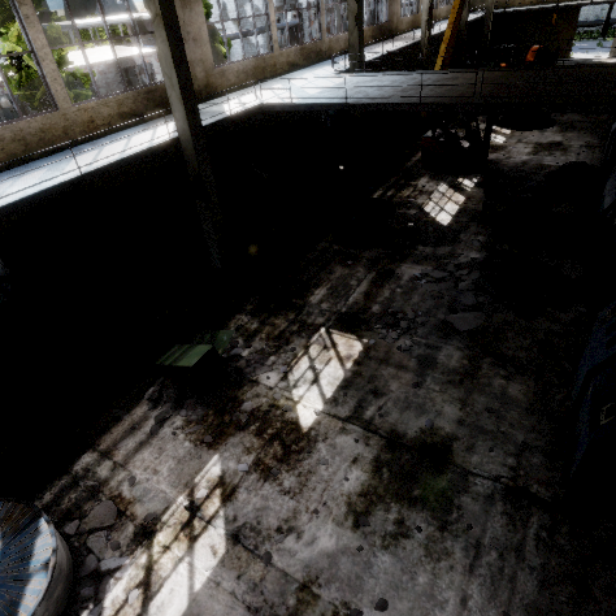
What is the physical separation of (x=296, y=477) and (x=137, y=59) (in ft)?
127

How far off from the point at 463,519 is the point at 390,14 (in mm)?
28128

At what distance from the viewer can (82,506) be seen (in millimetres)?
6984

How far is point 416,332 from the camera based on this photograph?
32.1ft

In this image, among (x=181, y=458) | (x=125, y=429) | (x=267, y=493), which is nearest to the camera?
(x=267, y=493)

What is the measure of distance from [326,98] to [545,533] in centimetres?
1133

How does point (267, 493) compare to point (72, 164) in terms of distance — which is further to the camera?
point (72, 164)

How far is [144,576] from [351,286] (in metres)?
7.96

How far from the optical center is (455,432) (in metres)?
7.55

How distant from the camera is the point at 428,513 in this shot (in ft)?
21.1

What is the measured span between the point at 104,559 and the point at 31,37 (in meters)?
11.2

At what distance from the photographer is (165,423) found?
8.27 metres

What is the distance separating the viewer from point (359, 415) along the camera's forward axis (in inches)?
316

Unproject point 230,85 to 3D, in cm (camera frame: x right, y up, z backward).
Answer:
(-288, 825, -1518)

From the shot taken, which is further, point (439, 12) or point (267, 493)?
point (439, 12)

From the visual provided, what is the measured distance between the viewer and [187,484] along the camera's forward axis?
7.16 metres

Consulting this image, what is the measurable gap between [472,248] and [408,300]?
3.30 meters

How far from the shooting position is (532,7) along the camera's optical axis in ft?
113

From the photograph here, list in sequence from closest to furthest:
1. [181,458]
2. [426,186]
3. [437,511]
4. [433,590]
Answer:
[433,590] → [437,511] → [181,458] → [426,186]

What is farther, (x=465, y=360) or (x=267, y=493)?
(x=465, y=360)

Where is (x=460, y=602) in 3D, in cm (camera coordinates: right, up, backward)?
(196, -380, -551)

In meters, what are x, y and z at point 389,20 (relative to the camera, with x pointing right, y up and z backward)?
(4.88, 17.38, -25.07)

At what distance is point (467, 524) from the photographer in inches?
247
